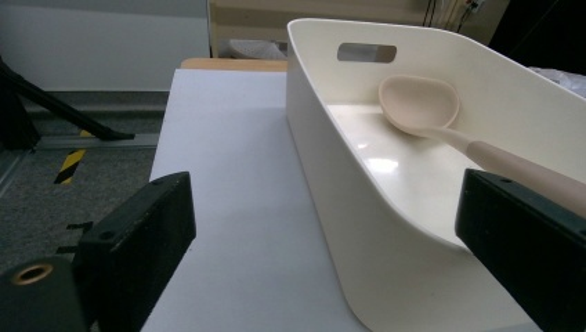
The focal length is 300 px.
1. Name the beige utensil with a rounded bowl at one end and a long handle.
a spoon or ladle
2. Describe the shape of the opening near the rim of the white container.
oblong with rounded ends
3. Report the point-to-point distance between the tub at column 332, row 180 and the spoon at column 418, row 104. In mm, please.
213 mm.
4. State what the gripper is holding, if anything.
nothing
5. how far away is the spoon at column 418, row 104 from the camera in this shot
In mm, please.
331 mm.
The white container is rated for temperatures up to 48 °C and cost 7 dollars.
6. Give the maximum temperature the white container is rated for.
48 °C
